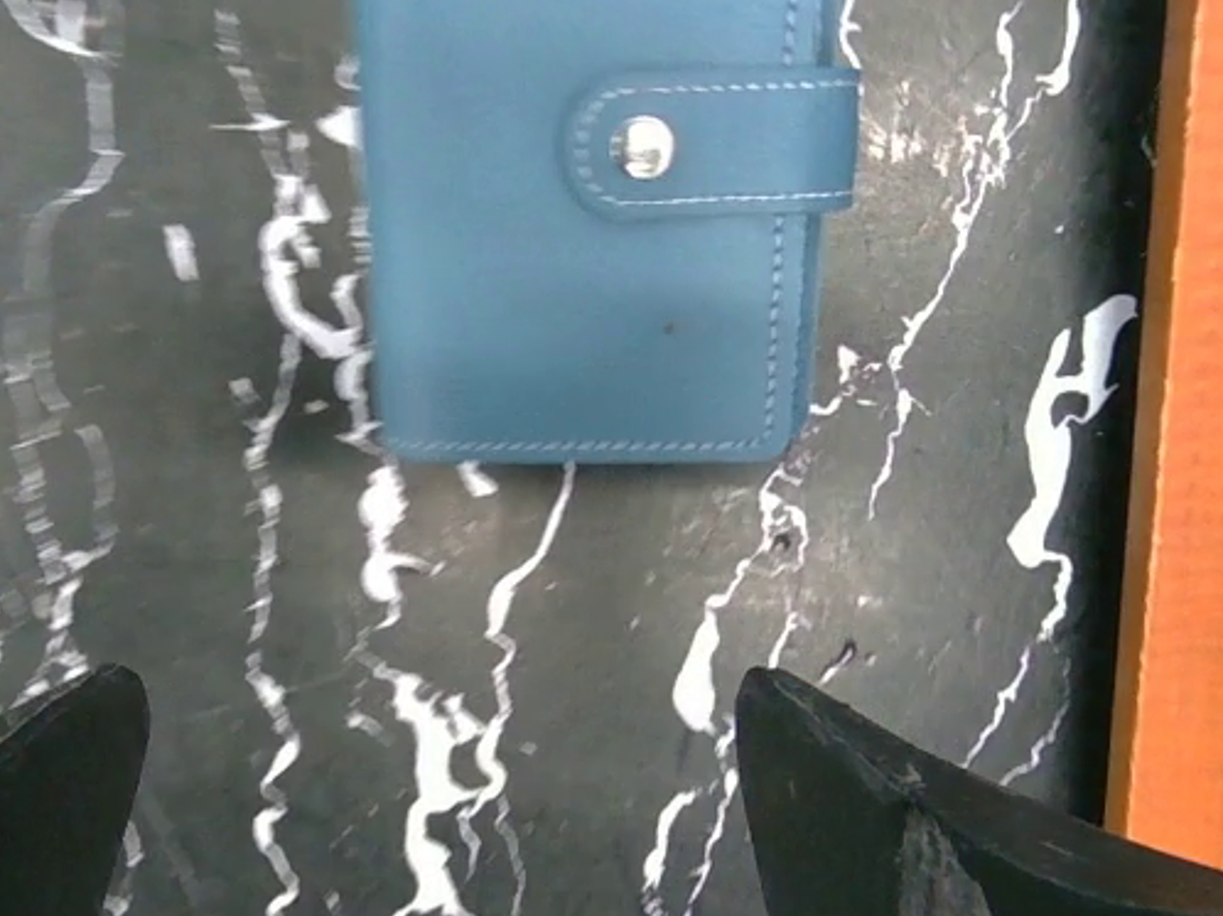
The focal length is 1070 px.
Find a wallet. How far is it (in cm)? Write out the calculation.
Pixel: (612, 109)
Opposite edges: (369, 213), (823, 213)
Apparent size = 823 - 369 = 454 px
Actual size ≈ 7.4 cm
Distance = focal length × actual size / apparent size = 1070 × 7.4 / 454 = 17.4 cm
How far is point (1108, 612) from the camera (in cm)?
21.0
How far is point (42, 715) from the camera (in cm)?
11.9
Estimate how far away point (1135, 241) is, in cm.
18.5
